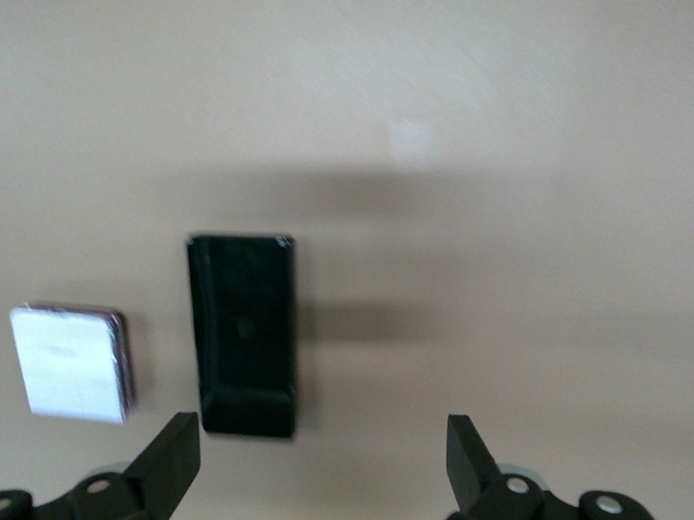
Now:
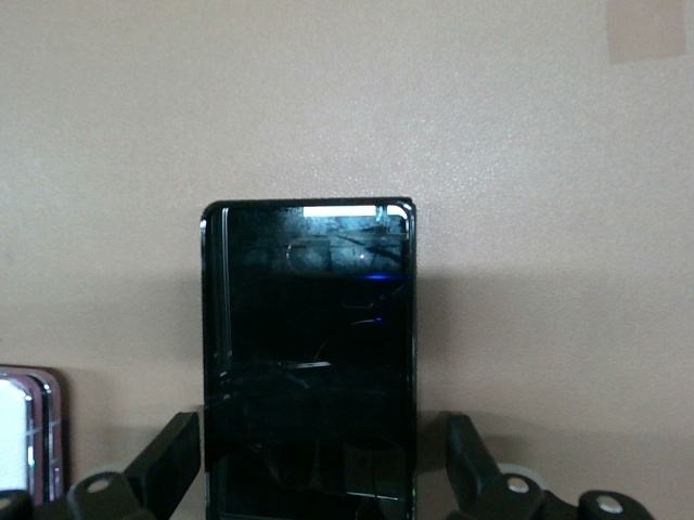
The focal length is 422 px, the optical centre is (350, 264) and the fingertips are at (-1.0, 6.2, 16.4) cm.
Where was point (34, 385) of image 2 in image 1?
[108, 317]
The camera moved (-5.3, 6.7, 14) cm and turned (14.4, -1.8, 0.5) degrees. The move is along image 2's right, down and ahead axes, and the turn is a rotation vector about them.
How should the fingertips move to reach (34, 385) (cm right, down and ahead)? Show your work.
Match in image 1: (108, 317)
Lens distortion: small
With the camera's turn undone = (108, 317) rotated by (-14.4, 1.8, -0.5) degrees = (111, 431)
Disparity in x = 111 - 34 = 77 px
Pixels from centre = 111 - 350 = -239 px
Depth = (focal length * move right - pixels from centre * move ahead) / disparity = (422 * (-5.3) - (-239) * 14) / 77 = (-2236.6 - (-3346)) / 77 = 1109.4 / 77 = 14.4 cm
Right of the camera = (x - centre x) * depth / focal length = (34 - 350) * 14.4 / 422 = -10.8 cm
Down from the camera = (y - centre y) * depth / focal length = (385 - 264) * 14.4 / 422 = 4.1 cm
From the fingertips = (right, down, depth) - fingertips = (-10.8, 4.1, 14.4) - (-1.0, 6.2, 16.4) = (-9.8, -2.1, -2.0) cm
Is that point where the fingertips would close? no
